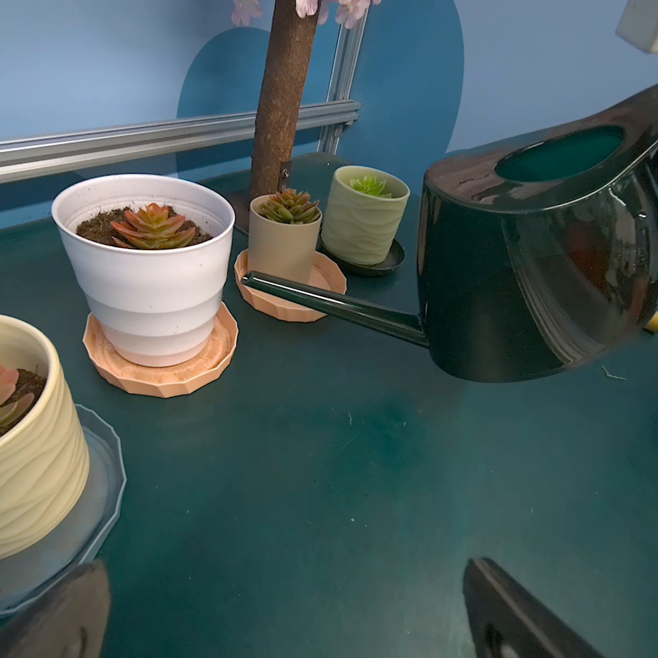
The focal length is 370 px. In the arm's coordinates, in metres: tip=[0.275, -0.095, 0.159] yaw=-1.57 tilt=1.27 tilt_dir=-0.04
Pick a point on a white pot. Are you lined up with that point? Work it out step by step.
White pot: at (149, 295)
Where the gripper would land, going straight down: below the picture
Gap right in the picture ≈ -0.089 m
Gap up in the picture ≈ 0.179 m
Picture right, in the arm's axes = (cos(yaw), sin(yaw)) = (cos(-1.57), sin(-1.57)) = (0.001, -1.000)
Picture up, in the arm's axes = (-sin(yaw), cos(yaw)) = (1.000, 0.001)
Move = gap right × picture right + gap up × picture up = -0.089 × (0.001, -1.000) + 0.179 × (1.000, 0.001) = (0.179, 0.089) m
Target = tip + move = (0.275, -0.095) + (0.179, 0.089) = (0.454, -0.006) m
Distance to move = √(0.179² + 0.089²) = 0.200 m
Lined up (within 0.02 m)? 0.200 ≥ 0.02, so no
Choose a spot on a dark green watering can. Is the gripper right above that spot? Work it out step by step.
Dark green watering can: at (532, 273)
Where the gripper would land, going straight down: below the picture
Gap right in the picture ≈ 0.140 m
Gap up in the picture ≈ 0.146 m
Picture right, in the arm's axes = (cos(yaw), sin(yaw)) = (cos(-1.57), sin(-1.57)) = (0.001, -1.000)
Picture up, in the arm's axes = (-sin(yaw), cos(yaw)) = (1.000, 0.001)
Move = gap right × picture right + gap up × picture up = 0.140 × (0.001, -1.000) + 0.146 × (1.000, 0.001) = (0.146, -0.140) m
Target = tip + move = (0.275, -0.095) + (0.146, -0.140) = (0.421, -0.235) m
Distance to move = √(0.146² + (-0.140)²) = 0.202 m
Lined up (within 0.02 m)? 0.202 ≥ 0.02, so no
